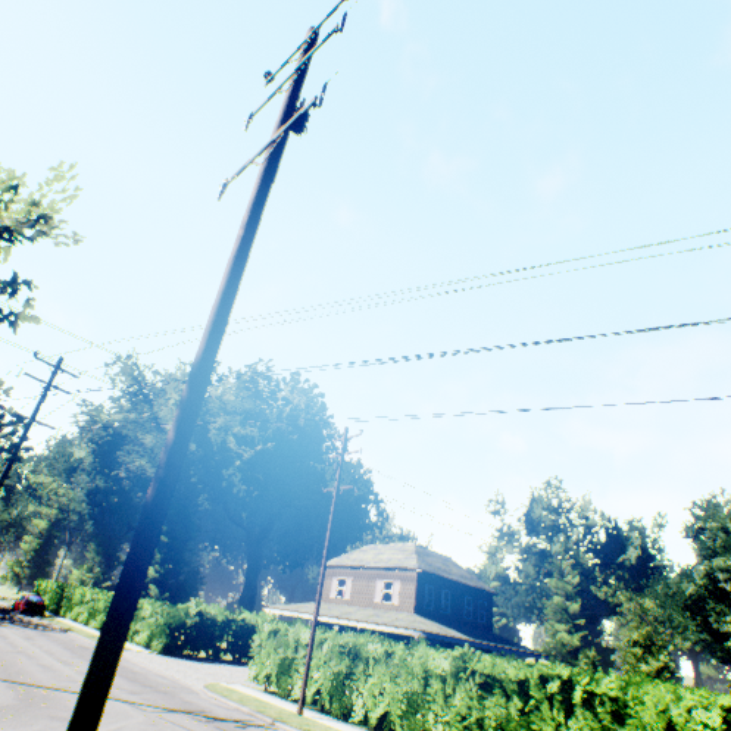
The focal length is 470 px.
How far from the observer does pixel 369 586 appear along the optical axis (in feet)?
116

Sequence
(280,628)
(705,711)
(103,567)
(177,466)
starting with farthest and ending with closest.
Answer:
(103,567), (280,628), (705,711), (177,466)

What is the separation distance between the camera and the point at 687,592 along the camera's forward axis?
162 ft

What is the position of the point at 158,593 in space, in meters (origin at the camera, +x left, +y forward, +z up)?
(26.09, 55.70, -28.79)

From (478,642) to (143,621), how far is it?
75.4ft

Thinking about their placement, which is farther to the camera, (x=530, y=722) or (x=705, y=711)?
(x=530, y=722)

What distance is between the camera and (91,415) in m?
67.0

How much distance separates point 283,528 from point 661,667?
146ft

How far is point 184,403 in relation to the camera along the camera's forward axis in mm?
4714

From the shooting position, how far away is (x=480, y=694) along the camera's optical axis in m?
14.7

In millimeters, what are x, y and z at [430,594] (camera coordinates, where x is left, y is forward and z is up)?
(-4688, 34201, -17244)

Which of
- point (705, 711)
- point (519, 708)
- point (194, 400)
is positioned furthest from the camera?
point (519, 708)

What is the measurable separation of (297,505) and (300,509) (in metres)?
4.07

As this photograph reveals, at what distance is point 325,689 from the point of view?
1957cm

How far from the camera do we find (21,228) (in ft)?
17.4

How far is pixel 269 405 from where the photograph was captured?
67.4 metres

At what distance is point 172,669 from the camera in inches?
889

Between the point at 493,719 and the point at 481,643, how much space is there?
1951cm

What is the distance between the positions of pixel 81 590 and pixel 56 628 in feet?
31.4

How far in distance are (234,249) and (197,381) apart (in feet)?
6.07

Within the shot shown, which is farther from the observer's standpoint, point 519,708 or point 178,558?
point 178,558

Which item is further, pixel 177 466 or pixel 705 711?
pixel 705 711

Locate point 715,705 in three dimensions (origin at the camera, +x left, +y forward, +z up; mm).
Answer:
(-8138, 10955, -8009)
